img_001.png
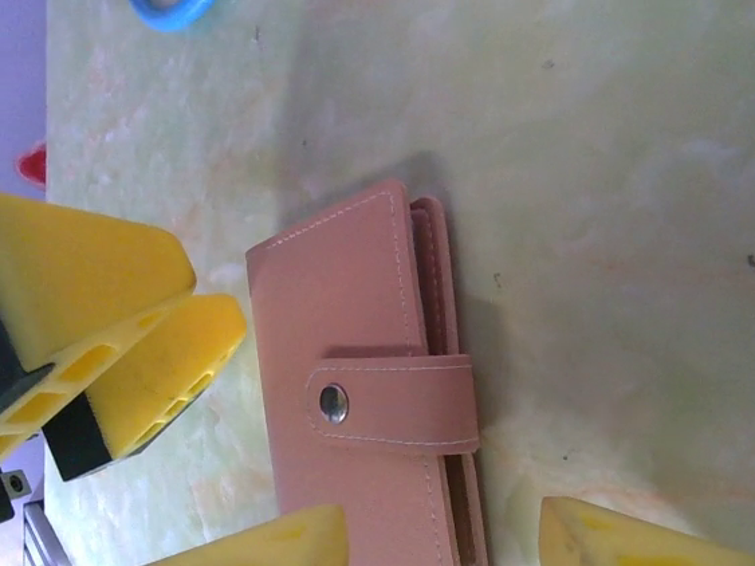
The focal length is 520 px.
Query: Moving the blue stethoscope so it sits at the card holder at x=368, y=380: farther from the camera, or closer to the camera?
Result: Closer
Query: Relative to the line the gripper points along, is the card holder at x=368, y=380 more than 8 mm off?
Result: Yes
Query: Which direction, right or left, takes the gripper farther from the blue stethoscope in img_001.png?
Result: Right
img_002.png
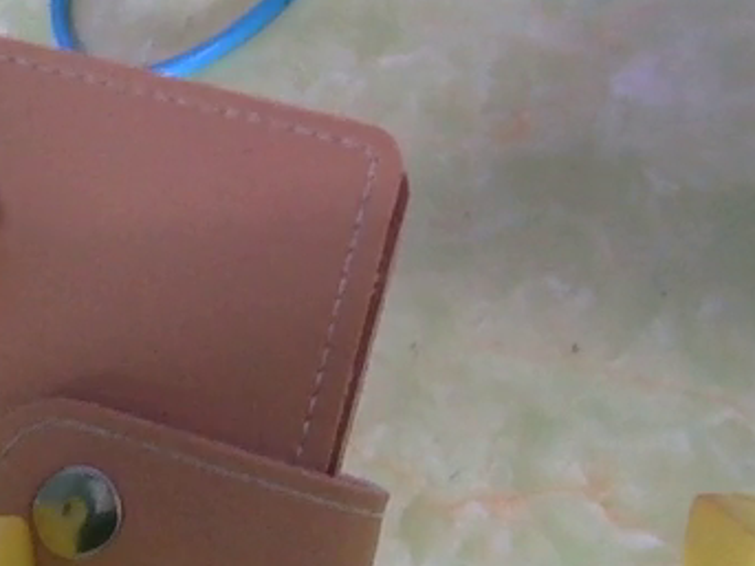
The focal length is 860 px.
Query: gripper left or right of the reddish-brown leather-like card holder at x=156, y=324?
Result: Right
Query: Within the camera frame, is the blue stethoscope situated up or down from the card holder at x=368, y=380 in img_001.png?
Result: Up
